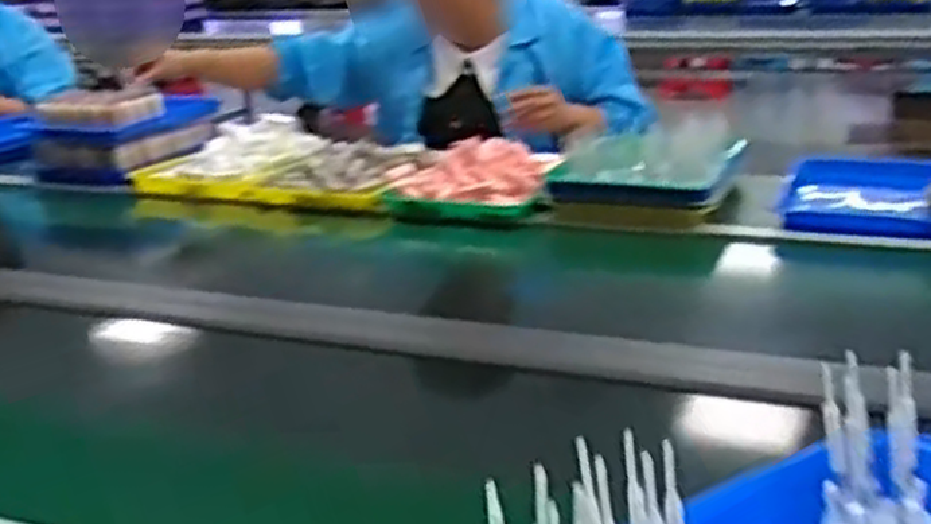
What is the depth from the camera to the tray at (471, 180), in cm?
163.9
